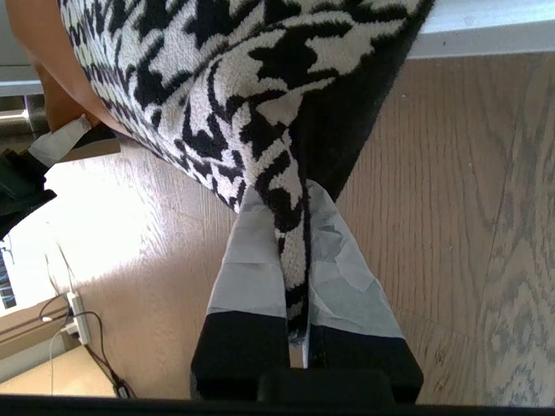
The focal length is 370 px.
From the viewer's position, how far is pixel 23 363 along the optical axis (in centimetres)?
139.0

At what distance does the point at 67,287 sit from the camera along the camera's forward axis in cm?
149.7

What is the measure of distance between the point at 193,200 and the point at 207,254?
3.66 inches

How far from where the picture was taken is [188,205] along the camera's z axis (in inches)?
24.18

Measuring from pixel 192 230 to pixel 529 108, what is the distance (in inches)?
19.33

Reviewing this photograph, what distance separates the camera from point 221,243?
1.885 ft

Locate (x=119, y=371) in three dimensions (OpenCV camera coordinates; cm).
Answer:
(-54.9, 57.0, 125.5)

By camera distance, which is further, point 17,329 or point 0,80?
point 17,329

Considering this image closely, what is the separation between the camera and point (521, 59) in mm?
260

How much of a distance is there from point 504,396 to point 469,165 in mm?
200

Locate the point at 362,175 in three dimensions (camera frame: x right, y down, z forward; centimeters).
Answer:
(8.2, -3.2, 36.9)

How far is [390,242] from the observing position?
365 mm

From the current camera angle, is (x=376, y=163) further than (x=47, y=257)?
No

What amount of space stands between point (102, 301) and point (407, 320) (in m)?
1.067

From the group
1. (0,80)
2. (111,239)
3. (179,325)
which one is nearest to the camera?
(0,80)

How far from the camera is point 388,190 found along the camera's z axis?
0.353m

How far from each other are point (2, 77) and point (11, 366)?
1375 millimetres

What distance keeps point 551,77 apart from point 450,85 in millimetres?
62

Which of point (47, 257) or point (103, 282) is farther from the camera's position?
point (47, 257)

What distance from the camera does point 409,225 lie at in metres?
0.348

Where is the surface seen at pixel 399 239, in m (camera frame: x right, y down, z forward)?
(0.113, 0.030, 0.358)

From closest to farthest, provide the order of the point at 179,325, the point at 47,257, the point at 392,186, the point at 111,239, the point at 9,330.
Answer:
the point at 392,186 < the point at 179,325 < the point at 111,239 < the point at 9,330 < the point at 47,257

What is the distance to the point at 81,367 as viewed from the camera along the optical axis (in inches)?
56.56
